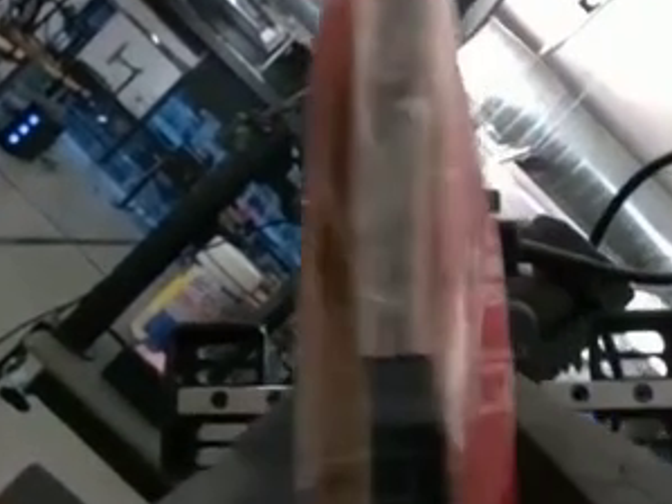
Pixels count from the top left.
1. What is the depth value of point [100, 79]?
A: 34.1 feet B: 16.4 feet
B
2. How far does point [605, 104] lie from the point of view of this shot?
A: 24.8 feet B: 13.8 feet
B
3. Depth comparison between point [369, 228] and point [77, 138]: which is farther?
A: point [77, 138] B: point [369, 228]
A
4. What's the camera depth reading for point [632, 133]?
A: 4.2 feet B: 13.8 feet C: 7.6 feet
B
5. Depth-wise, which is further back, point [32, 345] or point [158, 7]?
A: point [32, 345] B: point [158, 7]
B
